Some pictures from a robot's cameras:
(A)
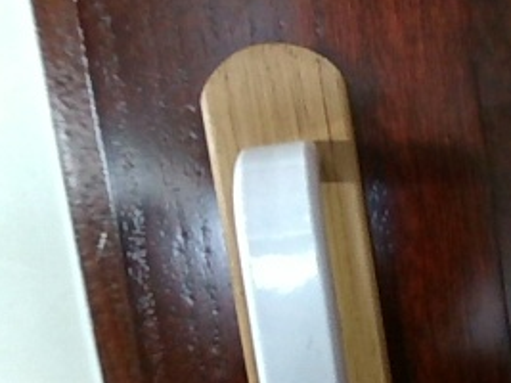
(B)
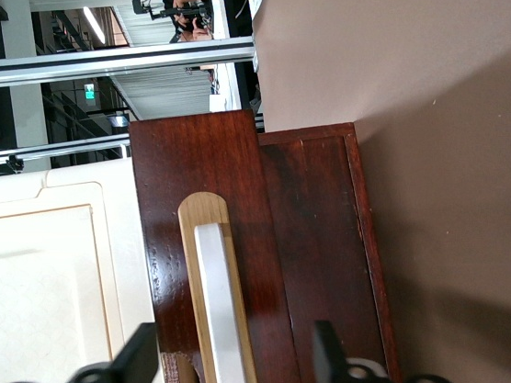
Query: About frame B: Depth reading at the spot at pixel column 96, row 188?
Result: I'd estimate 30.7 centimetres.
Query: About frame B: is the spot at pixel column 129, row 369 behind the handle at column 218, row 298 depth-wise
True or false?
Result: False.
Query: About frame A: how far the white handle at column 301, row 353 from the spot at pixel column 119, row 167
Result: 6.8 centimetres or so.
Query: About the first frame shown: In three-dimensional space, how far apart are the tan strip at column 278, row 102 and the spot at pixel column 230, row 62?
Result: Roughly 1.3 centimetres in a straight line.
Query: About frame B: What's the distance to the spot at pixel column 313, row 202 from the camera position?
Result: Maybe 32.3 centimetres.
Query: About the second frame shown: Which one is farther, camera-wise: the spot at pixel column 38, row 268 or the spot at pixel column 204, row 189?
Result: It's the spot at pixel column 38, row 268.
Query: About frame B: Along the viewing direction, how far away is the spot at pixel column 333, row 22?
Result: Roughly 34.0 centimetres.
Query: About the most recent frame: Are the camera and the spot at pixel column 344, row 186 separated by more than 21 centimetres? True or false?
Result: True.
